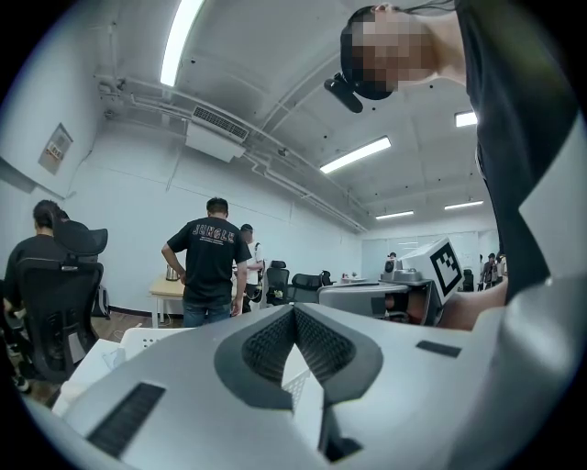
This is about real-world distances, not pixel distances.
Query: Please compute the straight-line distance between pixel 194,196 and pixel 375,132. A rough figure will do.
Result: About 3.6 m apart.
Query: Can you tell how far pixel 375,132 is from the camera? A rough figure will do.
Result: Around 2.1 m.
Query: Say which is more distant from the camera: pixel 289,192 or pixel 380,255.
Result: Pixel 380,255 is more distant.
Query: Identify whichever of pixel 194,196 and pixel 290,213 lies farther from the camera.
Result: Pixel 290,213, it's more distant.
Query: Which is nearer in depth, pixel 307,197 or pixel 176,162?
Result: Pixel 176,162.
